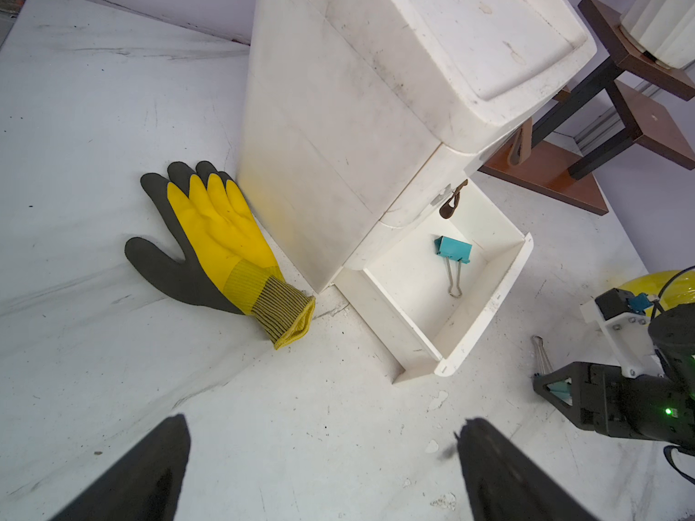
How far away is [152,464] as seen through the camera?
0.075 metres

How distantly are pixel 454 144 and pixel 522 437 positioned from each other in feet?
1.228

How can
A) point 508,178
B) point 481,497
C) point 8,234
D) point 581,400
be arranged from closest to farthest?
point 481,497 → point 8,234 → point 581,400 → point 508,178

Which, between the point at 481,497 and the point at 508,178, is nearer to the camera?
the point at 481,497

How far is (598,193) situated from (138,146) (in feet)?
2.923

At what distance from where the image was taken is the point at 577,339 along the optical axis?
51.4 cm

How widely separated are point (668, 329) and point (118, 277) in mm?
505

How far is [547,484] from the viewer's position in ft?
0.231

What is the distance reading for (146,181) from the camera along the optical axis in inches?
12.48

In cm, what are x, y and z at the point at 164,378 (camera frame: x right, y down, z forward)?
(-16.7, 10.1, 27.2)

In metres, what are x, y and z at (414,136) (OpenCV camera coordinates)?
(0.040, -0.070, 0.189)

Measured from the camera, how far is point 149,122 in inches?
14.90

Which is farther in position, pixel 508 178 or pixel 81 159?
pixel 508 178

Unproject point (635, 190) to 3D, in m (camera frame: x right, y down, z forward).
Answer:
(0.649, -0.150, 0.739)

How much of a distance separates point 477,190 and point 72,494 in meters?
0.526

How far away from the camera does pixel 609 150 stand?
0.647m

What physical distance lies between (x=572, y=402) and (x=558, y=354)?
0.123 metres

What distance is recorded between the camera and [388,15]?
16.8 centimetres

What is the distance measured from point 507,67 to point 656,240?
2.396 feet

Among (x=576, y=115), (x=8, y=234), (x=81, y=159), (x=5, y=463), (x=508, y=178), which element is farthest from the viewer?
(x=576, y=115)

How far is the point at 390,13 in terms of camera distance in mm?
167

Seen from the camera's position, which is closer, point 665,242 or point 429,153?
point 429,153

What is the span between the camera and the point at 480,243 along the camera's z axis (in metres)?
0.500
